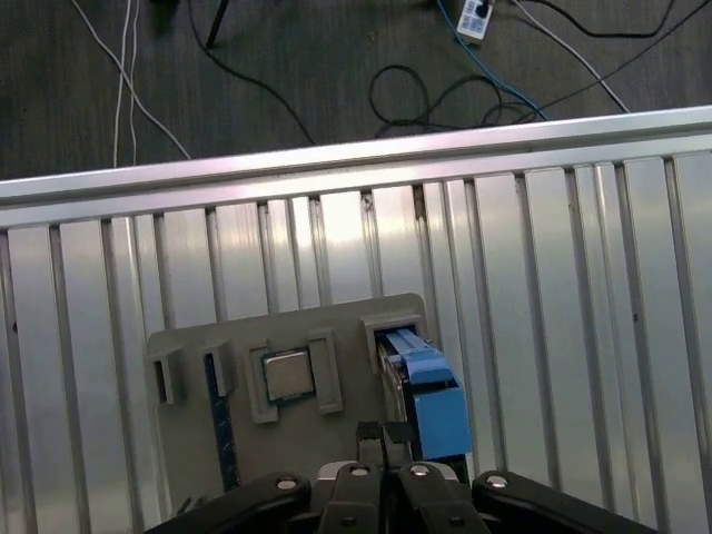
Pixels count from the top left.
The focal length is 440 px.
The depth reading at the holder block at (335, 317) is 328 mm.
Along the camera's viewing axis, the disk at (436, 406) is 177 mm out.
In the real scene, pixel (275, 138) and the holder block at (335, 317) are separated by 957 mm, point to point.
